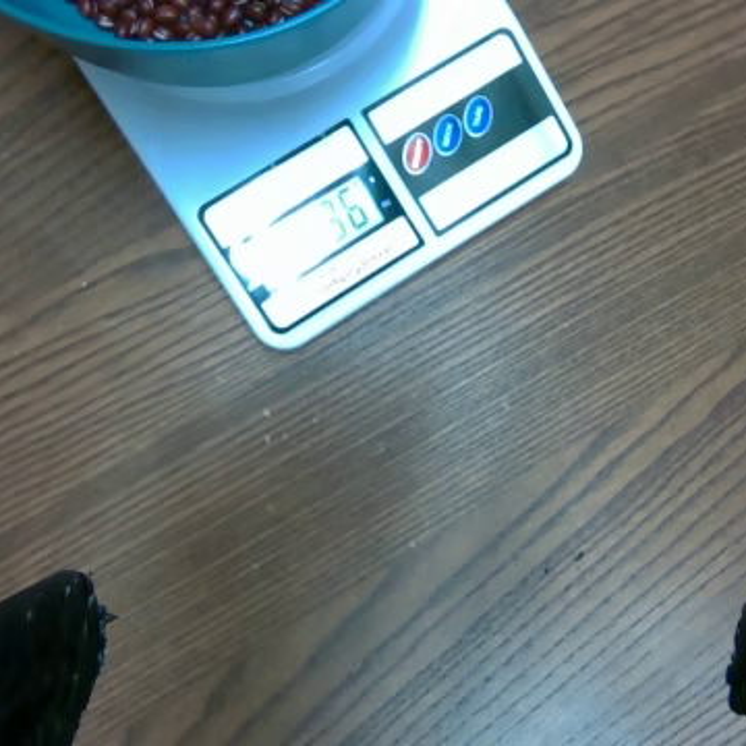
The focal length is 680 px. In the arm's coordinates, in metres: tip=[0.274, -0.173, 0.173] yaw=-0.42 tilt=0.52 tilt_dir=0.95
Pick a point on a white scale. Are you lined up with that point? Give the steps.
White scale: at (334, 168)
Going straight down, the gripper lands at: (379, 478)
Gap right in the image ≈ -0.019 m
Gap up in the image ≈ 0.119 m
Image right, in the arm's axes = (cos(yaw), sin(yaw)) = (cos(-0.42), sin(-0.42)) = (0.913, -0.408)
Image up, in the arm's axes = (-sin(yaw), cos(yaw)) = (0.408, 0.913)
Move = gap right * image right + gap up * image up = -0.019 * (0.913, -0.408) + 0.119 * (0.408, 0.913) = (0.031, 0.116) m
Goal = tip + move = (0.274, -0.173) + (0.031, 0.116) = (0.305, -0.057) m
Distance to move = sqrt(0.031^2 + 0.116^2) = 0.120 m
Lined up (within 0.02 m)? 0.120 >= 0.02, so no
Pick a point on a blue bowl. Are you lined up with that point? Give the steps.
Blue bowl: at (233, 61)
Going straight down, the gripper lands at: (379, 478)
Gap right in the image ≈ -0.048 m
Gap up in the image ≈ 0.133 m
Image right, in the arm's axes = (cos(yaw), sin(yaw)) = (cos(-0.42), sin(-0.42)) = (0.913, -0.408)
Image up, in the arm's axes = (-sin(yaw), cos(yaw)) = (0.408, 0.913)
Move = gap right * image right + gap up * image up = -0.048 * (0.913, -0.408) + 0.133 * (0.408, 0.913) = (0.010, 0.141) m
Goal = tip + move = (0.274, -0.173) + (0.010, 0.141) = (0.284, -0.032) m
Distance to move = sqrt(0.010^2 + 0.141^2) = 0.141 m
Lined up (within 0.02 m)? 0.141 >= 0.02, so no
